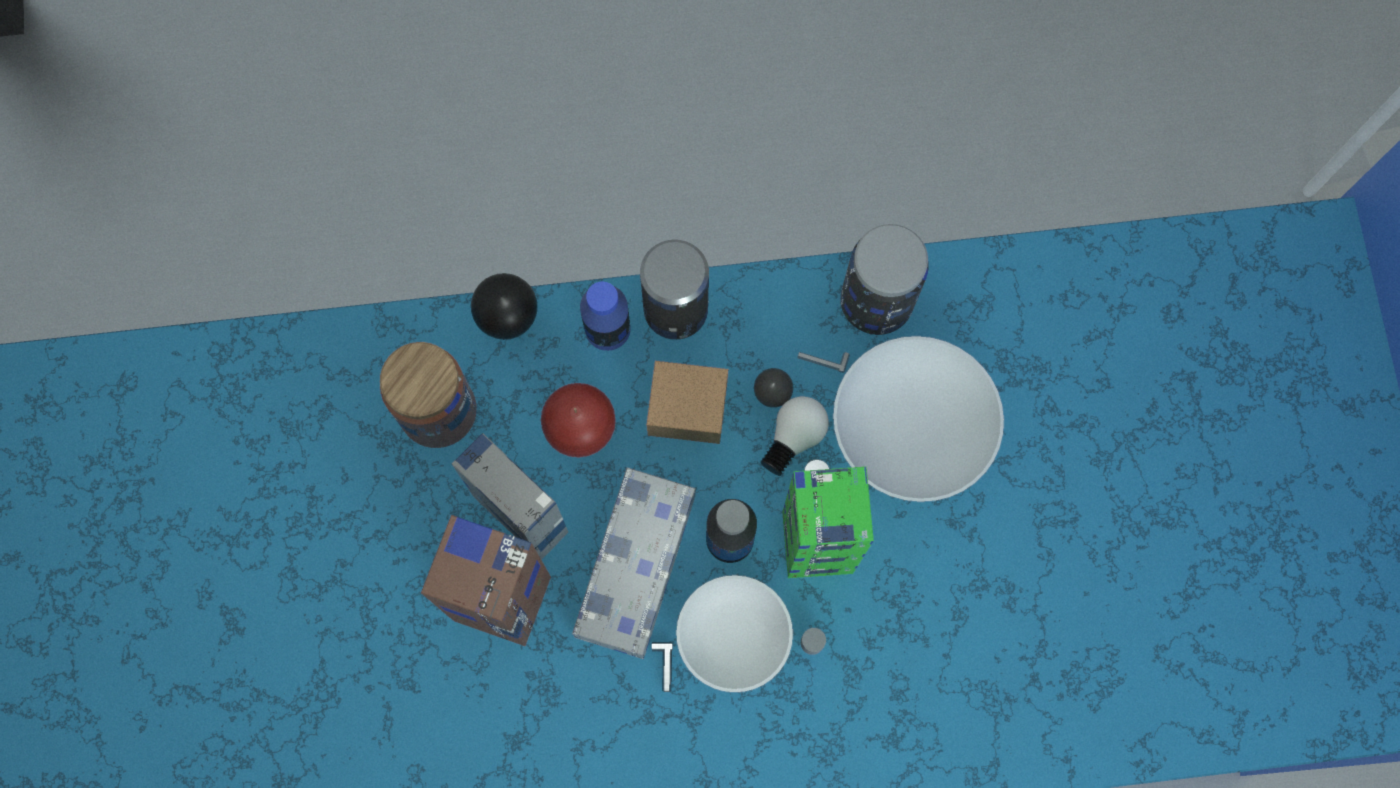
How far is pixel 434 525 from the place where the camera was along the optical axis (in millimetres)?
1608

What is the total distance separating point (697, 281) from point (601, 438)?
18.0cm

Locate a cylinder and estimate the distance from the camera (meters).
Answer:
(813, 641), 1.554 meters

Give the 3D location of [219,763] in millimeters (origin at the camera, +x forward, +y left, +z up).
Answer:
(1548, 457, -352)

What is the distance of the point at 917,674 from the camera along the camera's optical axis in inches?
61.88

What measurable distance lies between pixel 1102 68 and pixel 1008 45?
0.149m

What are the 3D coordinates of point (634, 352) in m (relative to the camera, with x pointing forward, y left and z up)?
(1.654, 0.067, 0.042)

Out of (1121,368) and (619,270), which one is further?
(619,270)

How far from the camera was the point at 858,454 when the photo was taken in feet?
5.276

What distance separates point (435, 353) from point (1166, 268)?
0.752 m

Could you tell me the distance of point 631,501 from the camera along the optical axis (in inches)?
62.09

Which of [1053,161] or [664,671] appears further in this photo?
[1053,161]

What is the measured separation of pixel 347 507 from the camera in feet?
5.289

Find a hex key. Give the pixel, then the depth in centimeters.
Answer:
[825, 362], 164.6 centimeters

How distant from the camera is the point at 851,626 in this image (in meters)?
1.583

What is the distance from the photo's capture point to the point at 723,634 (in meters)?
1.577

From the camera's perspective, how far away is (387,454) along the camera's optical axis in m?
1.626

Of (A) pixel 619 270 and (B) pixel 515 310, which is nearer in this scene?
(B) pixel 515 310

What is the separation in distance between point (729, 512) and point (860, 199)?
1.082 metres
